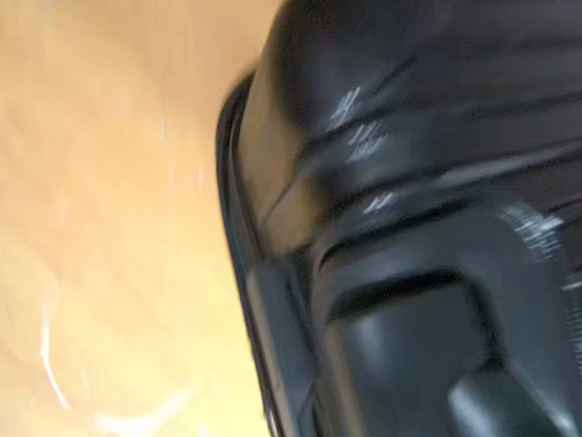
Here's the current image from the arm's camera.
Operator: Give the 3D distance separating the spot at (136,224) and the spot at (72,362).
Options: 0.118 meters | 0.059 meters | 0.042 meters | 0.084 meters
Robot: 0.084 meters
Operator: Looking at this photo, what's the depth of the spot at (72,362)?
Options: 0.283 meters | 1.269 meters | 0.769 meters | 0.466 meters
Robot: 0.283 meters
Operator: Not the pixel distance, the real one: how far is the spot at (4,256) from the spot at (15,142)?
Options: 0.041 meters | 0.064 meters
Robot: 0.064 meters
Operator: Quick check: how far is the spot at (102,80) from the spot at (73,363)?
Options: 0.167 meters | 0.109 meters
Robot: 0.167 meters
